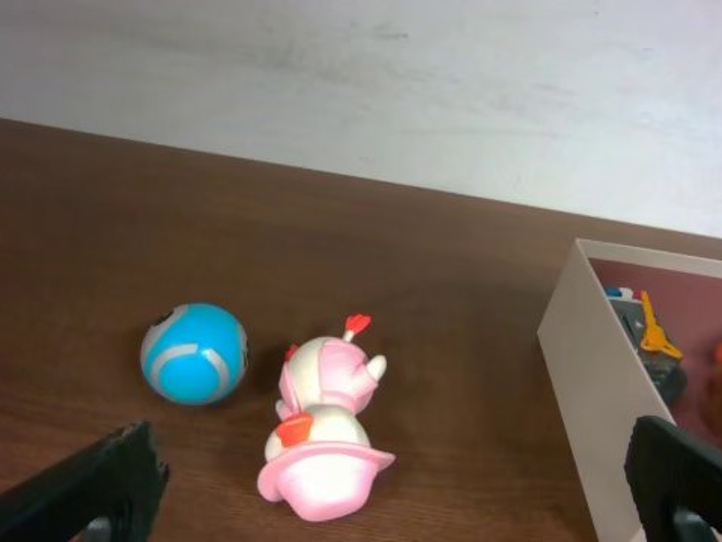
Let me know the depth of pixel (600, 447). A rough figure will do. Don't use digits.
Two hundred seventy-three millimetres.
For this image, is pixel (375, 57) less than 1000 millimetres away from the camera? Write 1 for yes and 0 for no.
1
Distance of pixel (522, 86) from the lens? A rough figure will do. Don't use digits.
Five hundred forty-seven millimetres.
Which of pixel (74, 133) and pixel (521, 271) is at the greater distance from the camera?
Pixel (74, 133).
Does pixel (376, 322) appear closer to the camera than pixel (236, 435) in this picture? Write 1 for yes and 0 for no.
0
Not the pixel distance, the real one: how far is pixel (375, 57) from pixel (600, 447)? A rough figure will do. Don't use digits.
Four hundred fifty-nine millimetres.
